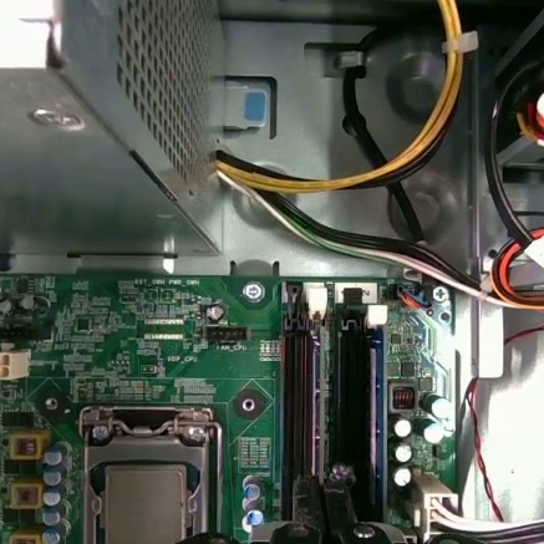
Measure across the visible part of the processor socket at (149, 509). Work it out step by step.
Physical size ≈ 3.2 cm
Edges: (101, 510), (187, 509)
Size in the image = √((187 − 101)² + (510 − 509)²) = 86 px
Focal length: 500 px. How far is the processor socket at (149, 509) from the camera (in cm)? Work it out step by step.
Distance from the camera = focal length × physical size / size in the image = 500 × 3.2 / 86 = 18.6 cm
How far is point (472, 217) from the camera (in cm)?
20.3
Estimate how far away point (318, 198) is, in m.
0.202
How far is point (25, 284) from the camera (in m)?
0.188
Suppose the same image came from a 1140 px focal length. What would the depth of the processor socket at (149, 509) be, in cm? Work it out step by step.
Distance from the camera = focal length × physical size / size in the image = 1140 × 3.2 / 86 = 42.4 cm
